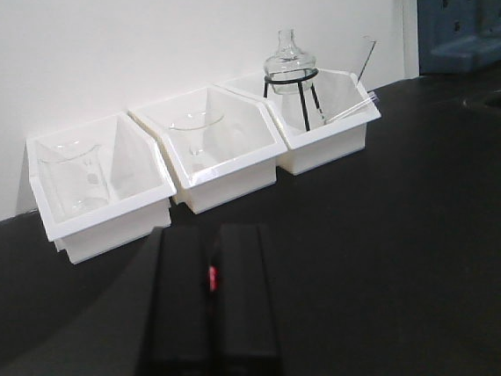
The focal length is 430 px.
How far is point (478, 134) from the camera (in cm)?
62.9
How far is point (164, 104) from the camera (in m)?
0.721
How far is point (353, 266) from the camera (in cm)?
42.3
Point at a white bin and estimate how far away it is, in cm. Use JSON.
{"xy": [133, 167], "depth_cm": 62.1}
